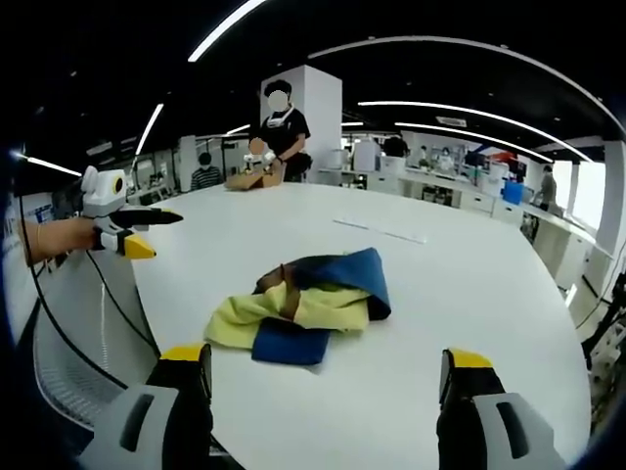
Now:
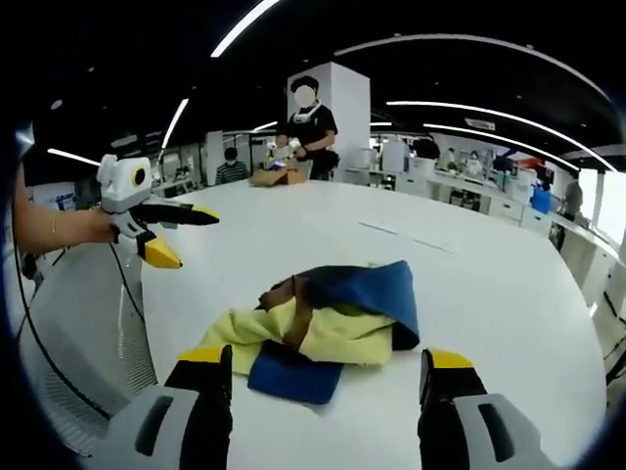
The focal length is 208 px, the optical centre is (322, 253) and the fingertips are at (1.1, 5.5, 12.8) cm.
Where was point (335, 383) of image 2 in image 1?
[324, 345]
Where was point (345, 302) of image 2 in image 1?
[327, 281]
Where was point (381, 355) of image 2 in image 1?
[361, 322]
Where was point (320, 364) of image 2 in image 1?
[311, 331]
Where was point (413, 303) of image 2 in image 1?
[383, 280]
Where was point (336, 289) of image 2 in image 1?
[318, 273]
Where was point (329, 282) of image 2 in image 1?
[312, 268]
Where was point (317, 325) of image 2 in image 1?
[306, 300]
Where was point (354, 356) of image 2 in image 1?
[339, 322]
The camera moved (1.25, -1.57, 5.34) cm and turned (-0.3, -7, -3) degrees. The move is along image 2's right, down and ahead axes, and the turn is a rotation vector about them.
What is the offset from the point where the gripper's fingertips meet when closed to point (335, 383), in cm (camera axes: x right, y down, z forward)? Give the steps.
Same point in image 1: (324, 345)
Lens distortion: too large to triangulate
Depth ≈ 16.6 cm
Right of the camera ≈ 1.2 cm
Down from the camera ≈ 12.1 cm
Offset = (right, down, depth) - fingertips = (1.2, 12.1, 16.6) - (1.1, 5.5, 12.8) = (0.1, 6.6, 3.8) cm
Is that point where the fingertips would close? no
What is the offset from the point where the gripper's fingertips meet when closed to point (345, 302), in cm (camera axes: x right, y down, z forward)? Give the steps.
Same point in image 1: (327, 281)
Lens distortion: small
With the camera's turn undone = (327, 281) rotated by (0.3, 7, 3) degrees = (351, 281)
Parallax in y = 281 - 302 = -21 px
Pixels from centre = 281 - 253 = 28 px
Depth = (focal length × move down - pixels from centre × move ahead) / parallax = (208 × (-1.57) - 28 × 5.34) / (-21) = (-326.56 - 149.52) / (-21) = -476.08 / (-21) = 22.7 cm
Right of the camera ≈ 2.6 cm
Down from the camera ≈ 5.5 cm
Offset = (right, down, depth) - fingertips = (2.6, 5.5, 22.7) - (1.1, 5.5, 12.8) = (1.5, 0.0, 9.9) cm
Is that point where the fingertips would close? no
